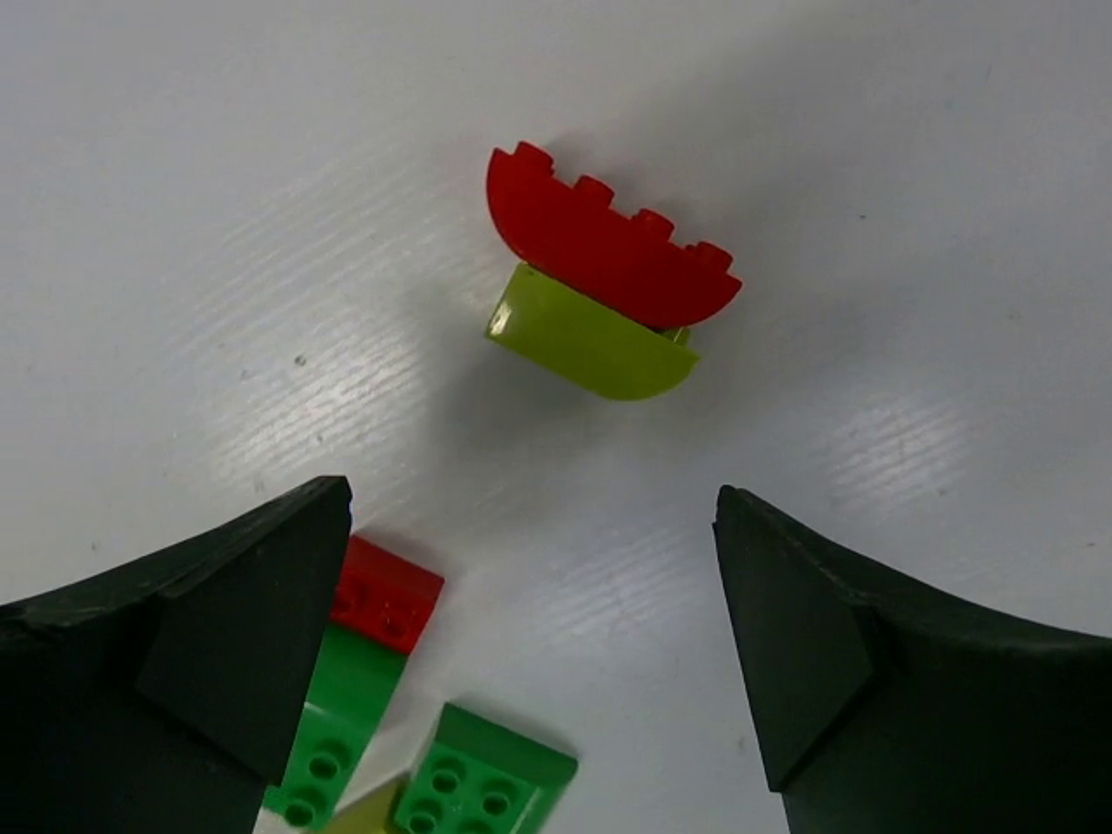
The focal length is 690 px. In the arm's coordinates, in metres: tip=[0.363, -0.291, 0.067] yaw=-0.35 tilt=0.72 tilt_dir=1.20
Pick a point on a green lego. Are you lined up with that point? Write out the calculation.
Green lego: at (546, 322)
Spot straight below the gripper: (533, 455)
Offset right in the picture: about 0.004 m
Offset up in the picture: about 0.038 m
Picture right, in the arm's axes = (cos(yaw), sin(yaw)) = (cos(-0.35), sin(-0.35)) = (0.939, -0.343)
Picture up, in the arm's axes = (-sin(yaw), cos(yaw)) = (0.343, 0.939)
Move = offset right * picture right + offset up * picture up = 0.004 * (0.939, -0.343) + 0.038 * (0.343, 0.939) = (0.017, 0.034) m
New position = tip + move = (0.363, -0.291) + (0.017, 0.034) = (0.380, -0.257) m
Length of the move = sqrt(0.017^2 + 0.034^2) = 0.038 m
Lined up (within 0.02 m)? 0.038 >= 0.02, so no
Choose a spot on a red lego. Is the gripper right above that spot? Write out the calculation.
Red lego: at (562, 226)
Spot straight below the gripper: (533, 455)
Offset right in the picture: about 0.008 m
Offset up in the picture: about 0.059 m
Picture right, in the arm's axes = (cos(yaw), sin(yaw)) = (cos(-0.35), sin(-0.35)) = (0.939, -0.343)
Picture up, in the arm's axes = (-sin(yaw), cos(yaw)) = (0.343, 0.939)
Move = offset right * picture right + offset up * picture up = 0.008 * (0.939, -0.343) + 0.059 * (0.343, 0.939) = (0.028, 0.053) m
New position = tip + move = (0.363, -0.291) + (0.028, 0.053) = (0.391, -0.238) m
Length of the move = sqrt(0.028^2 + 0.053^2) = 0.060 m
Lined up (within 0.02 m)? 0.060 >= 0.02, so no
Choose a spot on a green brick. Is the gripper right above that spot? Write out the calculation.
Green brick: at (357, 673)
Spot straight below the gripper: (533, 455)
Offset right in the picture: about -0.045 m
Offset up in the picture: about -0.054 m
Picture right, in the arm's axes = (cos(yaw), sin(yaw)) = (cos(-0.35), sin(-0.35)) = (0.939, -0.343)
Picture up, in the arm's axes = (-sin(yaw), cos(yaw)) = (0.343, 0.939)
Move = offset right * picture right + offset up * picture up = -0.045 * (0.939, -0.343) + (-0.054) * (0.343, 0.939) = (-0.061, -0.035) m
New position = tip + move = (0.363, -0.291) + (-0.061, -0.035) = (0.302, -0.326) m
Length of the move = sqrt((-0.061)^2 + (-0.035)^2) = 0.070 m
Lined up (within 0.02 m)? 0.070 >= 0.02, so no
